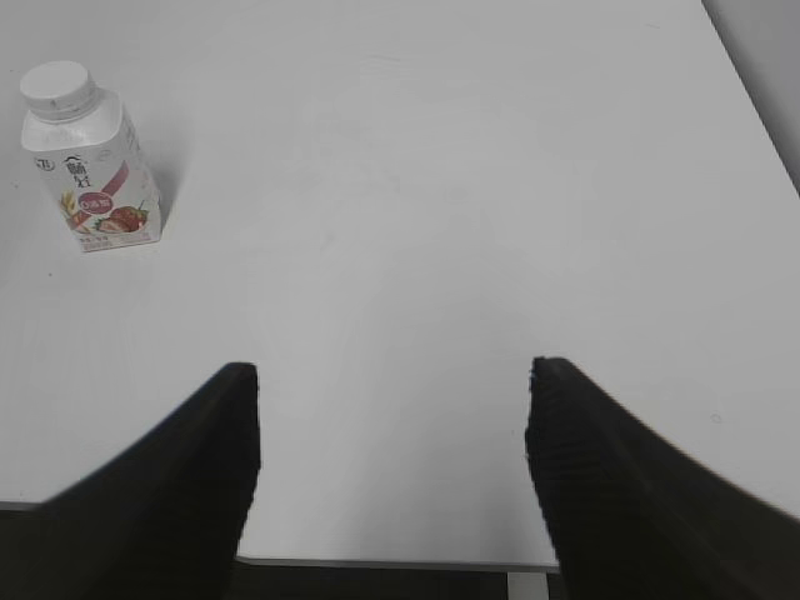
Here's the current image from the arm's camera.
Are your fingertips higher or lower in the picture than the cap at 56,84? Lower.
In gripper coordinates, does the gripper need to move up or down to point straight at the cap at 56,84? Up.
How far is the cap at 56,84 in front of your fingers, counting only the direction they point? 26.5 centimeters.
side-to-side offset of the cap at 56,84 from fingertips Left: 18.5 centimeters.
